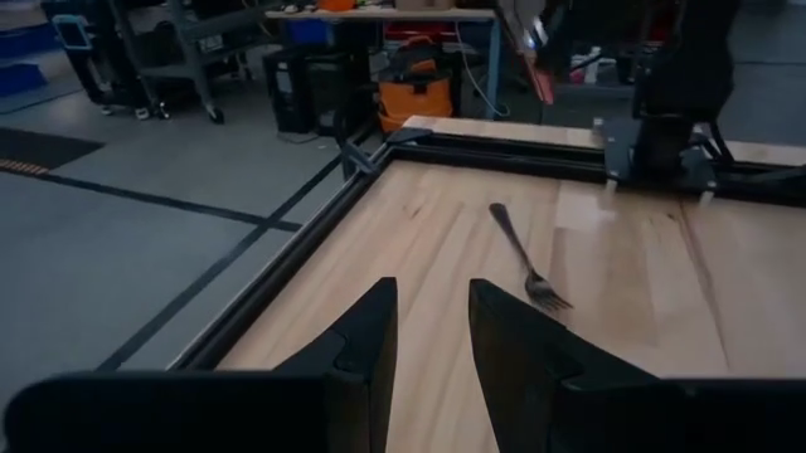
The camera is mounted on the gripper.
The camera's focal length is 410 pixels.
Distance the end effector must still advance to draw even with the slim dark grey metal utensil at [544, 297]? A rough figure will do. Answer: Roughly 238mm ahead of the tips.
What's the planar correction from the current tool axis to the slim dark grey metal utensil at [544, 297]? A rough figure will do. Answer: Go 118mm to the right and 133mm down.
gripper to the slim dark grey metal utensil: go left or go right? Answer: My answer: right.
